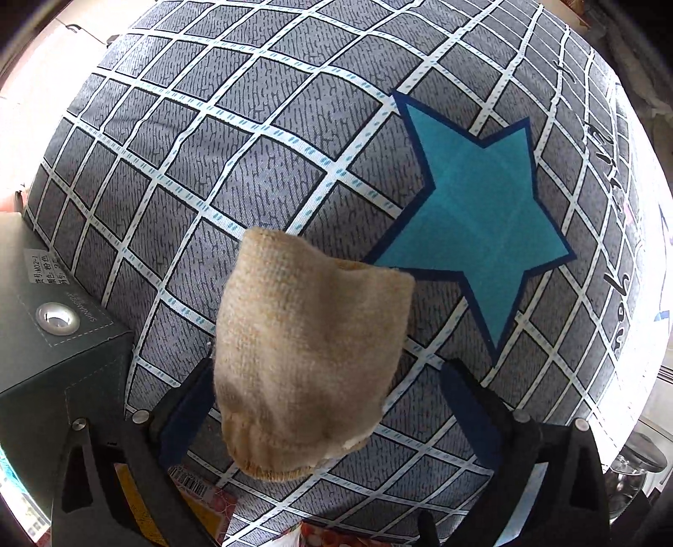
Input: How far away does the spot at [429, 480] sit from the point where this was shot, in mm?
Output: 116 mm.
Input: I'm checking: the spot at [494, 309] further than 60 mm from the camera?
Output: Yes.
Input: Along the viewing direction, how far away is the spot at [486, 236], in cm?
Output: 10.2 cm.
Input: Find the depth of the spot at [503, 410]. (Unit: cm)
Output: 6.3 cm.
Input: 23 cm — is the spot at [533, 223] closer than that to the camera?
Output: Yes.
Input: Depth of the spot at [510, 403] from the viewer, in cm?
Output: 11.1 cm.
